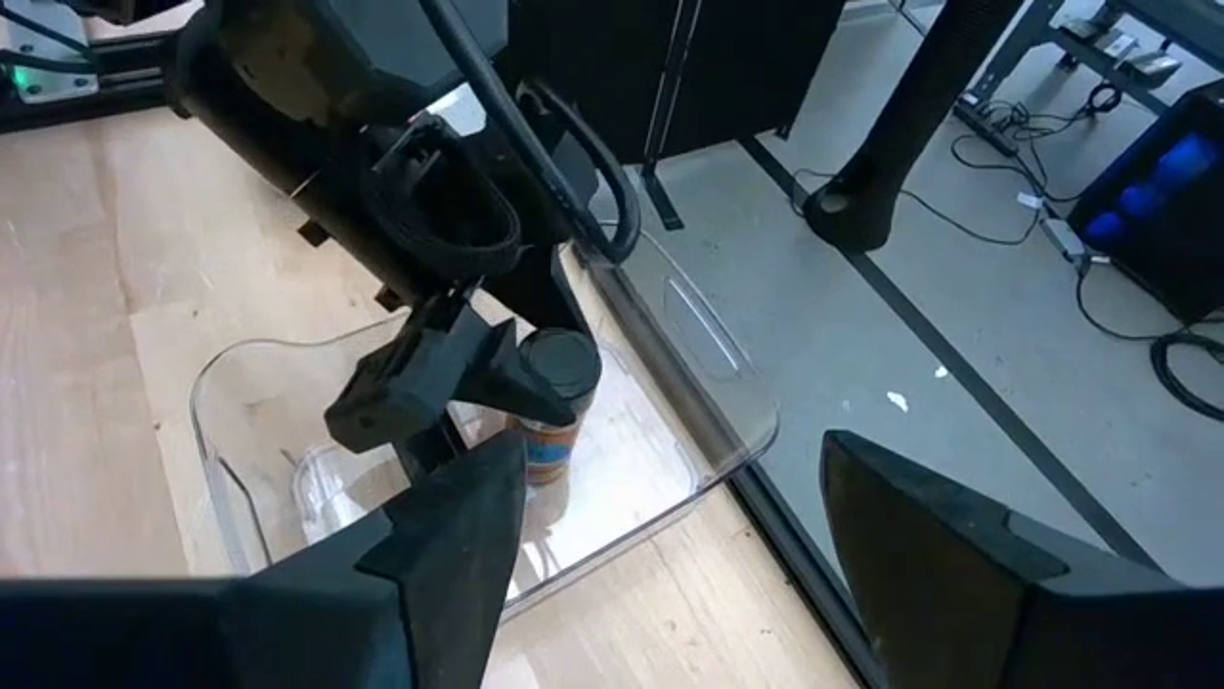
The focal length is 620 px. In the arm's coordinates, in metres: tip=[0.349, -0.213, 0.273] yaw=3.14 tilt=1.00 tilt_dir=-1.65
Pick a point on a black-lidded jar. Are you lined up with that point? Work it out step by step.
Black-lidded jar: at (559, 351)
Where the gripper would land if it went straight down: (577, 686)
Offset right in the picture ≈ -0.021 m
Offset up in the picture ≈ 0.136 m
Picture right, in the arm's axes = (cos(yaw), sin(yaw)) = (cos(3.14), sin(3.14)) = (-1.000, 0.002)
Picture up, in the arm's axes = (-sin(yaw), cos(yaw)) = (-0.002, -1.000)
Move = offset right * picture right + offset up * picture up = -0.021 * (-1.000, 0.002) + 0.136 * (-0.002, -1.000) = (0.021, -0.136) m
Target = tip + move = (0.349, -0.213) + (0.021, -0.136) = (0.370, -0.349) m
Distance to move = sqrt(0.021^2 + (-0.136)^2) = 0.138 m
Lined up (within 0.02 m)? 0.138 >= 0.02, so no
